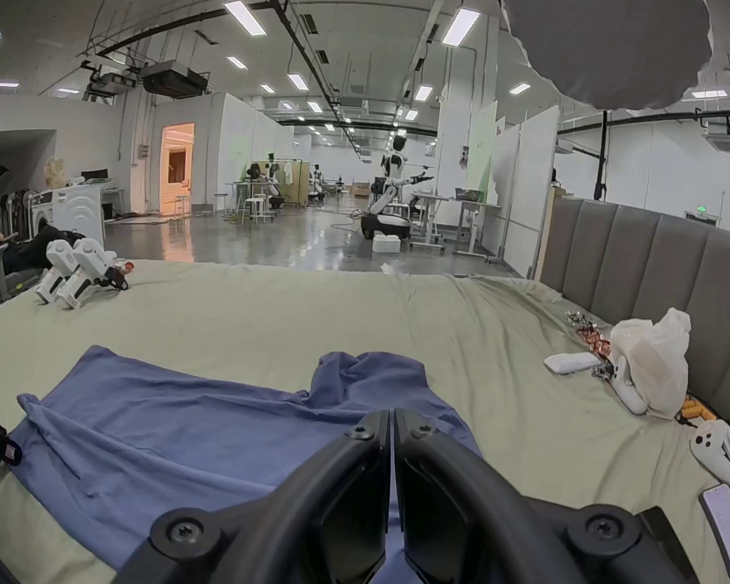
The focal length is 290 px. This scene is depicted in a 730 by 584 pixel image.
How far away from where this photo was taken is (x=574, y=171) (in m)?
6.52

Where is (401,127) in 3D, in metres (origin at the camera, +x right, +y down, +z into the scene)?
(0.811, -4.055, 6.398)

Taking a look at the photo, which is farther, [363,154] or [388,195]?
[363,154]

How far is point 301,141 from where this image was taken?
6.73 m

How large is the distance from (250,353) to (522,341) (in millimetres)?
557

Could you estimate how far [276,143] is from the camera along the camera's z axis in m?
6.63

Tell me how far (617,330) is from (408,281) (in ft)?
2.07

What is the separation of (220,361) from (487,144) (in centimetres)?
396.9

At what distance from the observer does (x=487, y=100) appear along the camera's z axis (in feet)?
15.57

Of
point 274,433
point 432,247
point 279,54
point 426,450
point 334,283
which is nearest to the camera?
point 426,450

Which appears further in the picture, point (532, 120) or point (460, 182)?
point (460, 182)

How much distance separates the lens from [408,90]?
6.23 meters

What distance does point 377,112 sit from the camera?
261.30 inches

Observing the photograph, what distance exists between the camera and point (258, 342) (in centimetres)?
53.4

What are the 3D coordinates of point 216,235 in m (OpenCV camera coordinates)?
(-2.321, -0.854, 4.132)

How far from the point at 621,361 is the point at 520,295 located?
1.419ft

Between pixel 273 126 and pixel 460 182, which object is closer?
pixel 460 182

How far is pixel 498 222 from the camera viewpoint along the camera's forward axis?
11.299ft

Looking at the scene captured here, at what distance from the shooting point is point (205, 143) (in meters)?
5.65

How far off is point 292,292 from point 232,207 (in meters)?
6.55

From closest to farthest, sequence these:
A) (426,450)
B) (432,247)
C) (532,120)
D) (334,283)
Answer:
(426,450) < (334,283) < (532,120) < (432,247)

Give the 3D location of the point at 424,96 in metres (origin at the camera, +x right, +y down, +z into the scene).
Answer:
(1.301, -4.682, 5.829)

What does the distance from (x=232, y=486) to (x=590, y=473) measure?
1.403 ft
